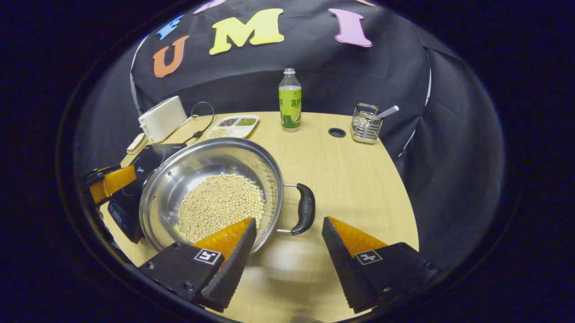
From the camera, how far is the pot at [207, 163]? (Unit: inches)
11.3 in.
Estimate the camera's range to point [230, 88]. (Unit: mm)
547 mm.
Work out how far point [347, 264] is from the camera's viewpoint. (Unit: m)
0.069 m.
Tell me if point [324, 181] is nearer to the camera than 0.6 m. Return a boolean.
True
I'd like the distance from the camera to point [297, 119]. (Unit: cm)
40.5 cm.
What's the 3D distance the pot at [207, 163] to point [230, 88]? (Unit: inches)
19.3 in.
